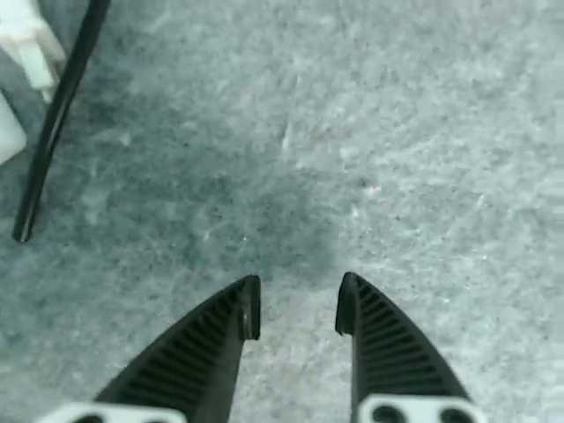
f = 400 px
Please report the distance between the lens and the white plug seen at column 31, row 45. 4.7 inches
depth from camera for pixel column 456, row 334 5.6 inches
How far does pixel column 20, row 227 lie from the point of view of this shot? 5.5 inches
